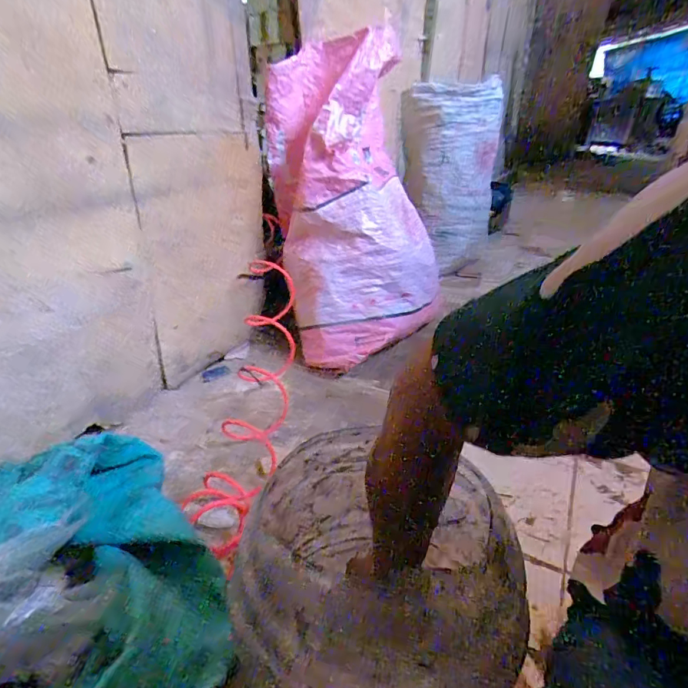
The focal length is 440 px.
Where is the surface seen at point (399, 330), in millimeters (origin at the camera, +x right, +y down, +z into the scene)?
(135, -32, 1089)

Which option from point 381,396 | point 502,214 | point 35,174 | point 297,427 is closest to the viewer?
point 35,174

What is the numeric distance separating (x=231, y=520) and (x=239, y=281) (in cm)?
58.4

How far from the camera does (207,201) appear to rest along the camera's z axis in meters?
0.952

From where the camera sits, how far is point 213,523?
71.1cm

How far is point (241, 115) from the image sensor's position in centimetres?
94.0

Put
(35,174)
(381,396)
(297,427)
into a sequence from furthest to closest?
(381,396)
(297,427)
(35,174)

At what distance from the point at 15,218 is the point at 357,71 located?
26.36 inches

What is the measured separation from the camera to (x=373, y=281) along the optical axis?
1.023 metres

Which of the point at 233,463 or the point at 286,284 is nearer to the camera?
the point at 233,463

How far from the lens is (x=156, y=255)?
2.913 ft

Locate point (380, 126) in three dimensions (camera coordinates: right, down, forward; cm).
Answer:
(9.2, -55.4, 113.2)

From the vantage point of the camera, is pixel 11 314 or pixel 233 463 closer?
pixel 11 314

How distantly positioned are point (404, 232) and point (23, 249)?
2.468ft

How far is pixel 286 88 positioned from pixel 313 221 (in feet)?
1.000

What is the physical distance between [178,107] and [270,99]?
0.231 m

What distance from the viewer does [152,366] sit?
0.957 meters

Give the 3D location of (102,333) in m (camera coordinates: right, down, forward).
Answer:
(-0.437, -0.020, 0.806)

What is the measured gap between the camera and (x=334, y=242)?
102.1 centimetres

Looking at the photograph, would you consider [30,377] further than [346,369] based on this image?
No

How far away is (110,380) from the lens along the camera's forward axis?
857mm

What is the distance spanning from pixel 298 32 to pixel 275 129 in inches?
8.20

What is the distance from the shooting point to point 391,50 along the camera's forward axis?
0.940 m
